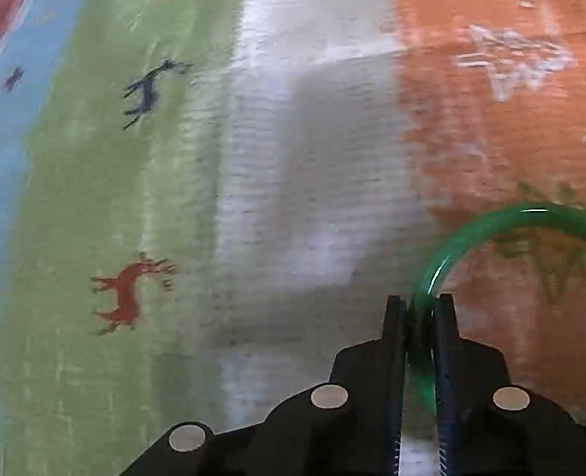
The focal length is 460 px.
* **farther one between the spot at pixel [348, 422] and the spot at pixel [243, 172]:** The spot at pixel [243, 172].
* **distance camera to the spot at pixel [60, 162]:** 188 mm.
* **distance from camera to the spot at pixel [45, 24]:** 252 mm.
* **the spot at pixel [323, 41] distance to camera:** 164 mm.
